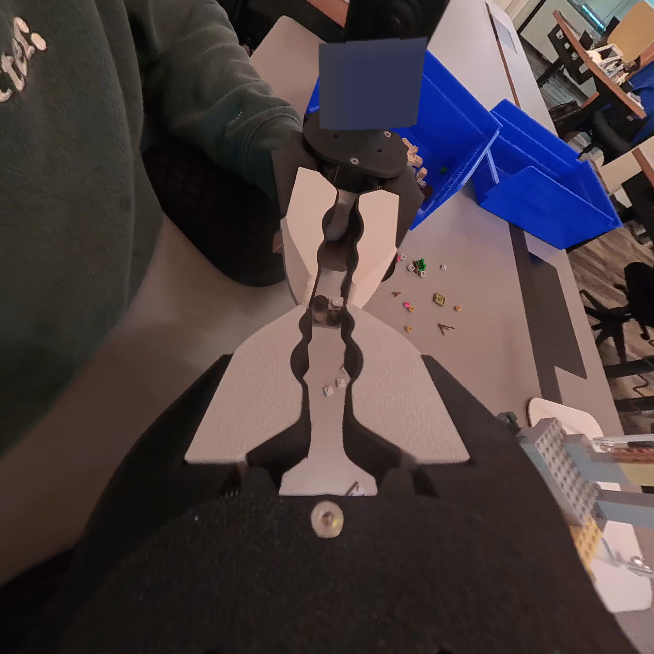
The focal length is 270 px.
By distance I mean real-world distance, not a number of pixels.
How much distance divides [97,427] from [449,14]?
1.32 meters

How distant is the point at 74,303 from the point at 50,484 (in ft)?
0.37

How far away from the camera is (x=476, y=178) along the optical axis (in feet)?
1.87

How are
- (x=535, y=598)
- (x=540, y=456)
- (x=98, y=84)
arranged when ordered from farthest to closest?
(x=540, y=456) > (x=98, y=84) > (x=535, y=598)

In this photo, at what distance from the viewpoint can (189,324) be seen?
0.24m

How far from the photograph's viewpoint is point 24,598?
5.39 inches

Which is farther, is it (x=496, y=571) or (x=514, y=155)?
(x=514, y=155)

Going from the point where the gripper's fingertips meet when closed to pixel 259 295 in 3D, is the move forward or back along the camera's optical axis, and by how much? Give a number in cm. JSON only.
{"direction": "forward", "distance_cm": 13.2}

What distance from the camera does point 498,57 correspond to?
864mm

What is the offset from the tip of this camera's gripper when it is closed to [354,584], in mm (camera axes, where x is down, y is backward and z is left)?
(48, 102, -4)

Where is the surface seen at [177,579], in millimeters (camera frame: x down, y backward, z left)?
(39, -43, 23)

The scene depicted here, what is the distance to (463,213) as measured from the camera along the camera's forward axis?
51.3 cm

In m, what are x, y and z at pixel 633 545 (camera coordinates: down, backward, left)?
(0.283, -0.356, -0.397)

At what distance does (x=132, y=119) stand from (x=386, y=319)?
29.0 centimetres

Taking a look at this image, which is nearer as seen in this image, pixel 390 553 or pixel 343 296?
pixel 390 553

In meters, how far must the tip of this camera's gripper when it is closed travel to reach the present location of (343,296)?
0.02

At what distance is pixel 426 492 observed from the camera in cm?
6.0

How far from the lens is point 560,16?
256.2cm

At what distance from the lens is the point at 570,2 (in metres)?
4.24

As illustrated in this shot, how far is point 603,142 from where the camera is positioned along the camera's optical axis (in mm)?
2842

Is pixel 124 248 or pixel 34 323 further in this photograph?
pixel 124 248

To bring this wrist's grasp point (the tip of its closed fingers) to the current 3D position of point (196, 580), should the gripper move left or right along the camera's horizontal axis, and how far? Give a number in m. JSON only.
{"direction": "left", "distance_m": 0.020}

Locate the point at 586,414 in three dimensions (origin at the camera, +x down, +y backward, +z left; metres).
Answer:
(0.135, -0.425, -0.402)

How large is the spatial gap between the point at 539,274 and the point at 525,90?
0.71 m

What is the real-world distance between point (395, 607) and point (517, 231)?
71.6 cm

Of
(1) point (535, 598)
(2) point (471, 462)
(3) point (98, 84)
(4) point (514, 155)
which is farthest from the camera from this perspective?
(4) point (514, 155)

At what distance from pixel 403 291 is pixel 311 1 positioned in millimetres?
583
